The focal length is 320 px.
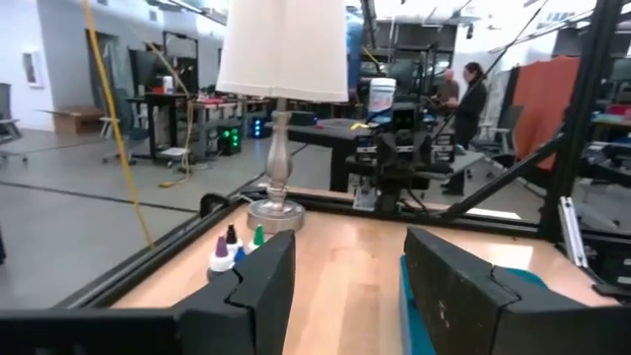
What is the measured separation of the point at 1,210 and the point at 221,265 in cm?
315.9

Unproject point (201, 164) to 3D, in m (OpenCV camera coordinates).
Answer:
(-1.469, -0.208, 4.021)

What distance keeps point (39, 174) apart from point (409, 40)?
501.3 centimetres

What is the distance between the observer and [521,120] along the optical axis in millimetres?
3900

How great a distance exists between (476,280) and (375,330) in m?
0.375

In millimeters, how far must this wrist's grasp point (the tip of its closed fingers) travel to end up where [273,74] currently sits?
435

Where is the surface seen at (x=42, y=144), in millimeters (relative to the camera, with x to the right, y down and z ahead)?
(-3900, -513, 4474)

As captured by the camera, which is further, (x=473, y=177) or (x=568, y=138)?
(x=473, y=177)

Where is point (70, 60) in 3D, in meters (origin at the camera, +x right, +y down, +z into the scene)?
(-3.843, -1.863, 4.900)

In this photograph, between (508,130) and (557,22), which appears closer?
(508,130)

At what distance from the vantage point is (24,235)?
6.950 ft

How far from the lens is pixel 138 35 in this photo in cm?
502.3

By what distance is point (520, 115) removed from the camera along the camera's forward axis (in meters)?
3.793

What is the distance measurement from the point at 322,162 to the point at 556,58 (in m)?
2.934

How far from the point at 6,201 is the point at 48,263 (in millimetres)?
1346

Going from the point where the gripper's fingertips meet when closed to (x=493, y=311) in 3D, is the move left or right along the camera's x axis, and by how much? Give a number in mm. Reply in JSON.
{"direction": "right", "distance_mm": 23}

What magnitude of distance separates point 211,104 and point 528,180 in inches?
155.27

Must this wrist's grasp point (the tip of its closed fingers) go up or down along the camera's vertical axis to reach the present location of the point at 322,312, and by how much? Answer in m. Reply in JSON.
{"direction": "down", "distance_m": 0.158}

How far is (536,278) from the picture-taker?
41.3 cm

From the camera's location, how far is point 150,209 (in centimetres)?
266.2

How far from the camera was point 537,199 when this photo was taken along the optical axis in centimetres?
340.4

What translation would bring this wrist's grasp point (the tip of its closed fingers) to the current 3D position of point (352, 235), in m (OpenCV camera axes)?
(0.061, 0.094, 0.552)

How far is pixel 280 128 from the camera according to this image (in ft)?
2.069

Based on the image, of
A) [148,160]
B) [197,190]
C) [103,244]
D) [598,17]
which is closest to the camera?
[598,17]

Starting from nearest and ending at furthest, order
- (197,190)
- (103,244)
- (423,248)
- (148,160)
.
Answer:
(423,248), (103,244), (197,190), (148,160)

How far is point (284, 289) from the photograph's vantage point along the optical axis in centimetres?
8.5

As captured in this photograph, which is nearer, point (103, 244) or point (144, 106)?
point (103, 244)
